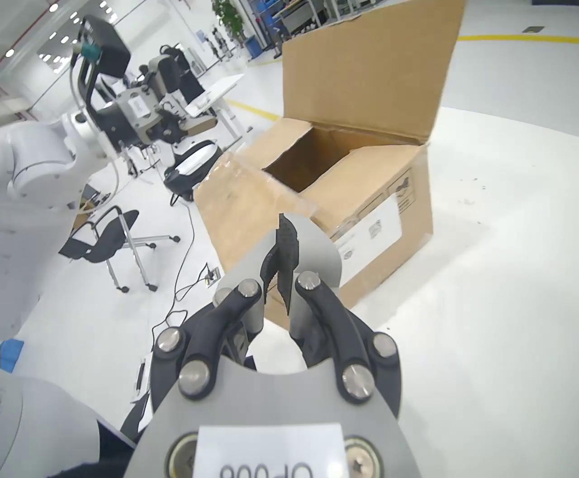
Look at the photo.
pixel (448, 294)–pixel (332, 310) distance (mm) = 261
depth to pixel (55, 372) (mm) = 1753
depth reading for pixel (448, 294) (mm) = 252
